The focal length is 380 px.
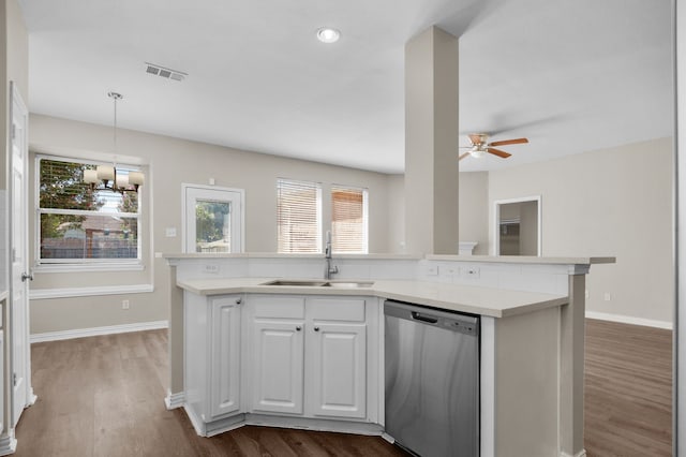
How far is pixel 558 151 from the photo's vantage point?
234 inches

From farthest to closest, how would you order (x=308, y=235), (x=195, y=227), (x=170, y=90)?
1. (x=308, y=235)
2. (x=195, y=227)
3. (x=170, y=90)

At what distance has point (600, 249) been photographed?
5.75 metres

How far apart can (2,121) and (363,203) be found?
627cm

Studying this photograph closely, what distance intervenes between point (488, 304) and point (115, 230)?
5.08 m

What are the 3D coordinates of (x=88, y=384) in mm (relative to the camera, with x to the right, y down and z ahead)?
(-2073, 1270, 3062)

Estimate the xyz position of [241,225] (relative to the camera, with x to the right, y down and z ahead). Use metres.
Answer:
(-1.59, -0.04, 5.91)

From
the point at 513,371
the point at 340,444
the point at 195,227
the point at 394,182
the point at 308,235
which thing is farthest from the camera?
the point at 394,182

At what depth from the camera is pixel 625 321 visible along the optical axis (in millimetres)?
5445

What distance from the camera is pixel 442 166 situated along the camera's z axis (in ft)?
9.08

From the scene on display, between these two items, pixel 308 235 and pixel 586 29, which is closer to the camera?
pixel 586 29

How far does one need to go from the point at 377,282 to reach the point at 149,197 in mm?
4012

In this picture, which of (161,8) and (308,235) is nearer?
(161,8)

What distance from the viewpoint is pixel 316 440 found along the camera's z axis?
2.21 metres

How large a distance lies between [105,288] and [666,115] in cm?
712

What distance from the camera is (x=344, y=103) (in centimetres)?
412

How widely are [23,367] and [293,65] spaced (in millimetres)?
3033

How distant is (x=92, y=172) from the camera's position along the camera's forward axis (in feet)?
12.3

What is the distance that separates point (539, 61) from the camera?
3129 millimetres

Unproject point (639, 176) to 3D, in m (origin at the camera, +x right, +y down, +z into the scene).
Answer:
(4.21, -0.74, 5.34)

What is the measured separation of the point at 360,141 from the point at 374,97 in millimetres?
1684

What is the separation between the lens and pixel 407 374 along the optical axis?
200 cm

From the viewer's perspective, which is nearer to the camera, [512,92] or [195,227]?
[512,92]
